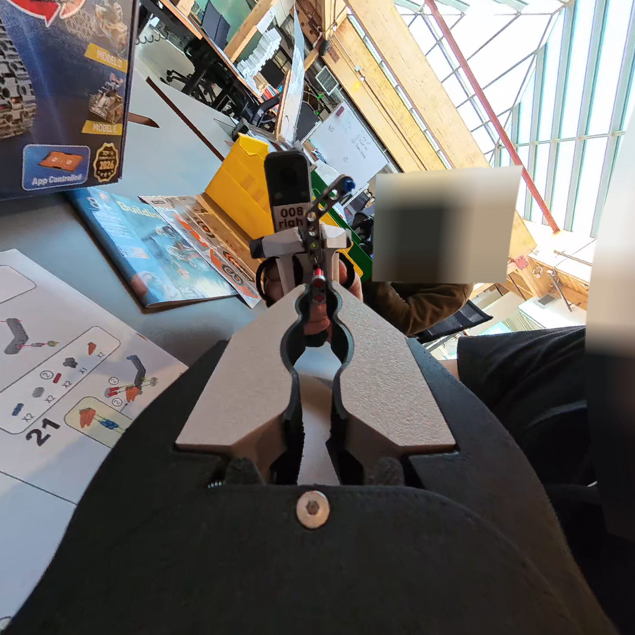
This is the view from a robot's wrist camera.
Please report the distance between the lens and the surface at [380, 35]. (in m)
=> approx. 4.761 metres
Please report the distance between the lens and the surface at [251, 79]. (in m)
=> approx. 4.193 metres
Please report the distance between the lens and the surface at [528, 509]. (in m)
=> approx. 0.054 metres
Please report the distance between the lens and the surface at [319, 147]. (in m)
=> approx. 3.416 metres
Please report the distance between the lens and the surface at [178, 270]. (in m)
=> approx. 0.273 metres
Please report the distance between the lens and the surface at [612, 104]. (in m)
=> approx. 4.475 metres
